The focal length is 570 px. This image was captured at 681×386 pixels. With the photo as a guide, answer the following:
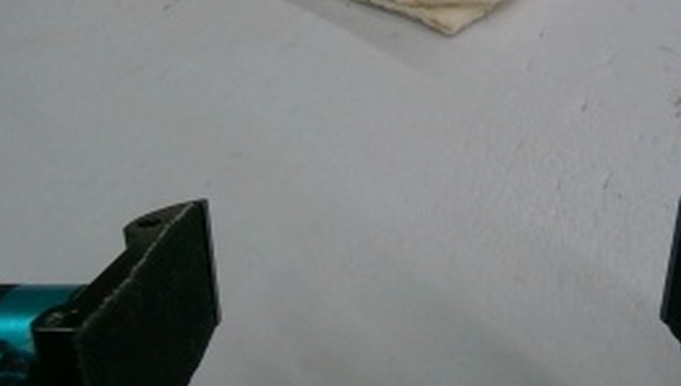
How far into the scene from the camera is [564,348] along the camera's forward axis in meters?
0.132

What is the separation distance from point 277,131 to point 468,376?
10.7cm

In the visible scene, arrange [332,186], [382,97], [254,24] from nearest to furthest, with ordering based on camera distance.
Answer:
1. [332,186]
2. [382,97]
3. [254,24]

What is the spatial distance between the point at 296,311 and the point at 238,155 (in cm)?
6.6

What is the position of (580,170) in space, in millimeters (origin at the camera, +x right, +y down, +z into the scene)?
(72, -7, 165)

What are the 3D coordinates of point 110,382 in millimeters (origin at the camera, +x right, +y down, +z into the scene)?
(-27, 23, 69)

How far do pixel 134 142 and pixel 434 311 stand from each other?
0.415 ft

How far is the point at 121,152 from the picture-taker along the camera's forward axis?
20.5cm

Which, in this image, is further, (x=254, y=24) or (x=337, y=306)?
(x=254, y=24)

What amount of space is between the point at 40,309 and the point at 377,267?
9.6cm

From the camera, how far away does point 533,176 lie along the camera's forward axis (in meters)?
0.167

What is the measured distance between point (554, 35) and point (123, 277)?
18.5 centimetres

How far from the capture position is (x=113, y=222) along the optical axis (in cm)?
18.4

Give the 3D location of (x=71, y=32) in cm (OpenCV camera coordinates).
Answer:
(-12.0, -7.2, 26.5)

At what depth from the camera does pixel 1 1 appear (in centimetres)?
29.7

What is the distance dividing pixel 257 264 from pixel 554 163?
94 mm

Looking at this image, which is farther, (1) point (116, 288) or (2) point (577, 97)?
(2) point (577, 97)

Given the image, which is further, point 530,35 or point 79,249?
point 530,35

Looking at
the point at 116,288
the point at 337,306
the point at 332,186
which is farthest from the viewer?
the point at 332,186

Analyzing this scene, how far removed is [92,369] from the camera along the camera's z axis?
6.5 centimetres

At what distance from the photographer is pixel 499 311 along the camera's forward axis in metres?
0.141

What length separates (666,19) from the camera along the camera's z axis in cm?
20.3

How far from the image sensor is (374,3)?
0.787 ft
